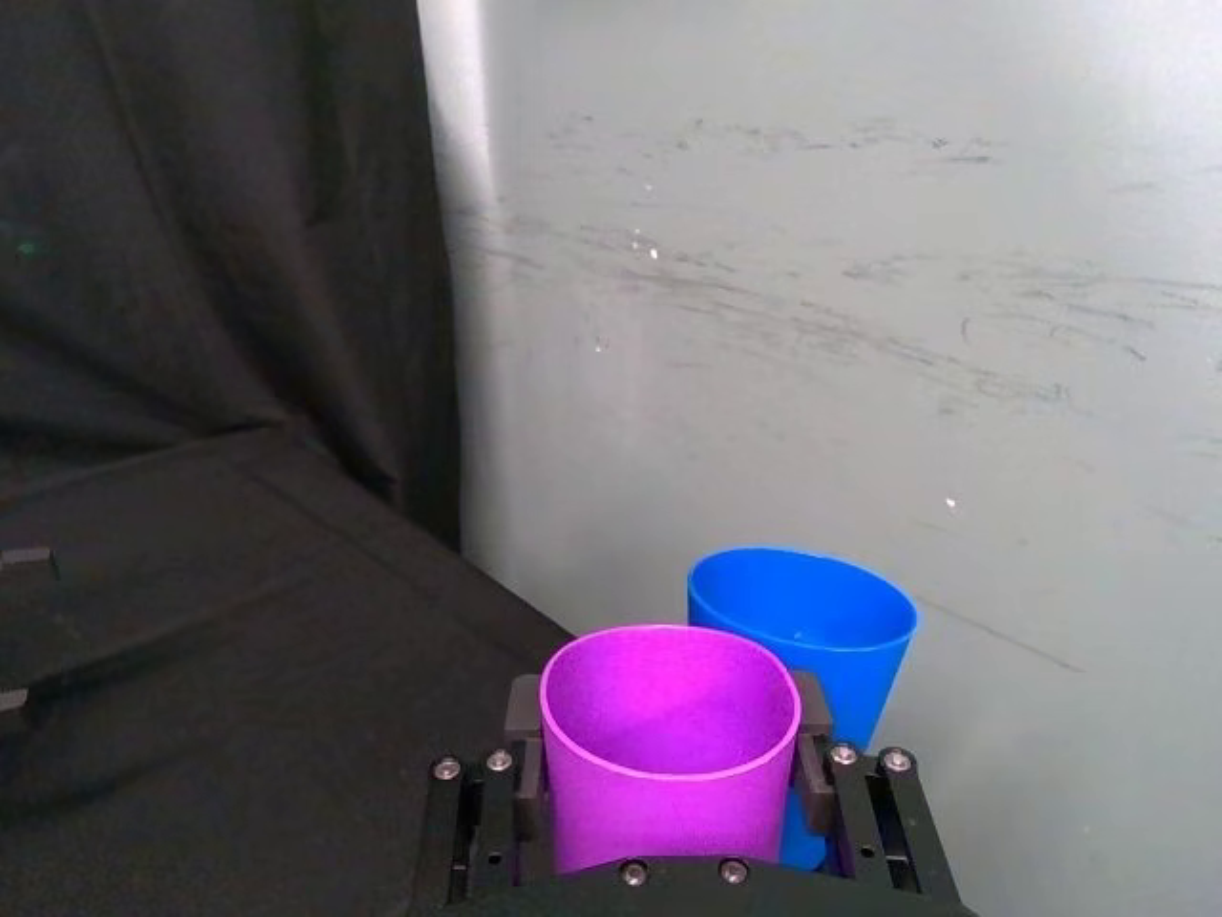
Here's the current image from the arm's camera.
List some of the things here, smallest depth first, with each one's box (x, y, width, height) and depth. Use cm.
- black cloth: [0, 432, 565, 485]; 45.4 cm
- black cloth: [0, 0, 458, 544]; 67.2 cm

